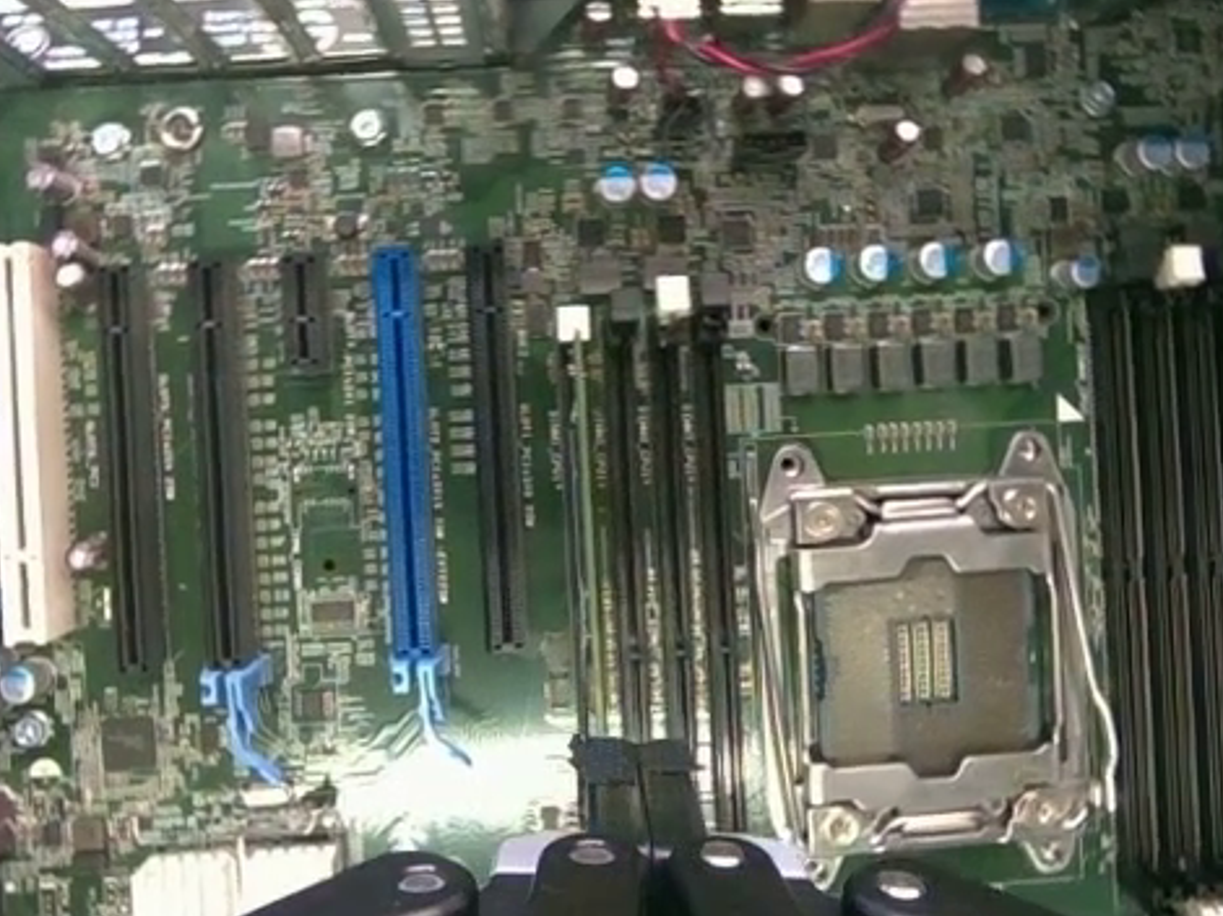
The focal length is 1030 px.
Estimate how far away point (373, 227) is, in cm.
23.3
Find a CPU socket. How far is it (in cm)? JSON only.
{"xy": [930, 690], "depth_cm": 23.4}
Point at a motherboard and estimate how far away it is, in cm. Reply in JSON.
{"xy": [415, 433], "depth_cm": 22.4}
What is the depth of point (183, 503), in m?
0.23
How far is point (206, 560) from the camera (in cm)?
22.9
